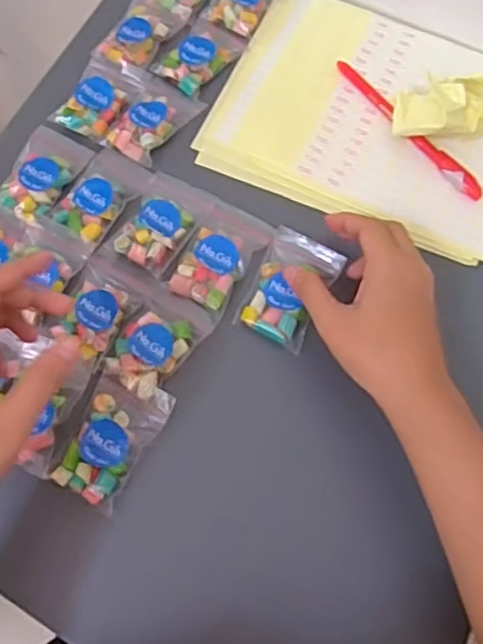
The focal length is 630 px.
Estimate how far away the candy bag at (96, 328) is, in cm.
41.6
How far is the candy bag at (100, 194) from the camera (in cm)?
45.4
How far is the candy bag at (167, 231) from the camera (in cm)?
44.3
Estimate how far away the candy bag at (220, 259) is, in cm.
43.1
